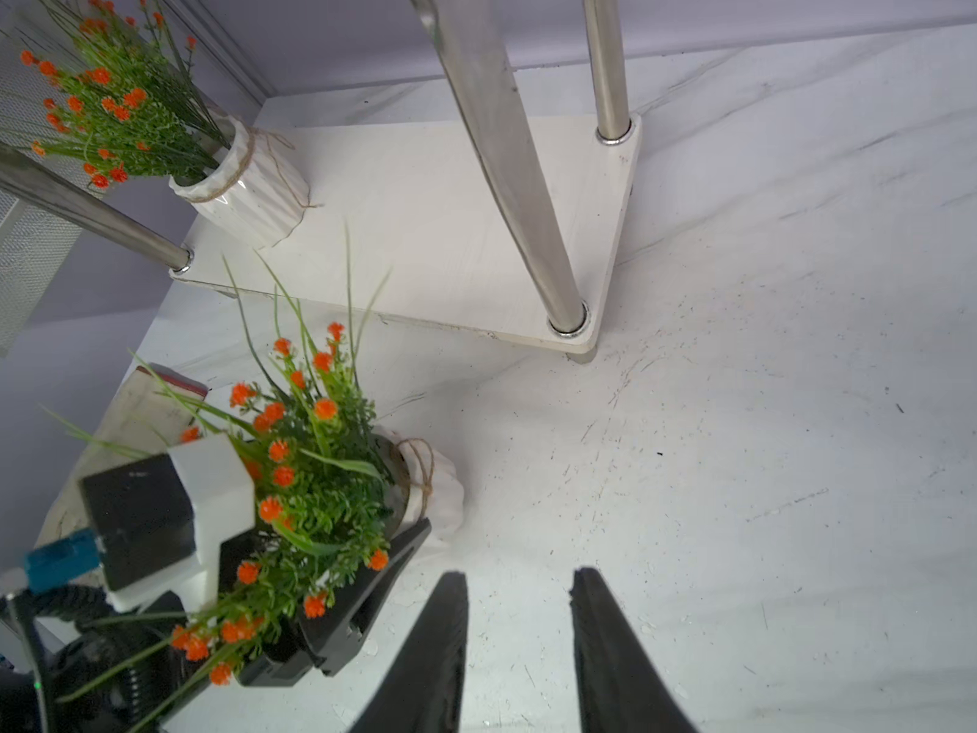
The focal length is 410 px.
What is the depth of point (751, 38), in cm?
41.1
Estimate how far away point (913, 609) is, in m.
0.240
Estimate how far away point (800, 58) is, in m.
0.386
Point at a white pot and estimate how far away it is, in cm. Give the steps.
Position in the image: (255, 194)
Endpoints: (215, 223), (284, 141)
Apparent size = sqrt((284 - 215)^2 + (223 - 141)^2) = 107 px
Real size: about 10.2 cm
Depth = focal length * real size / apparent size = 410 * 10.2 / 107 = 39.1 cm
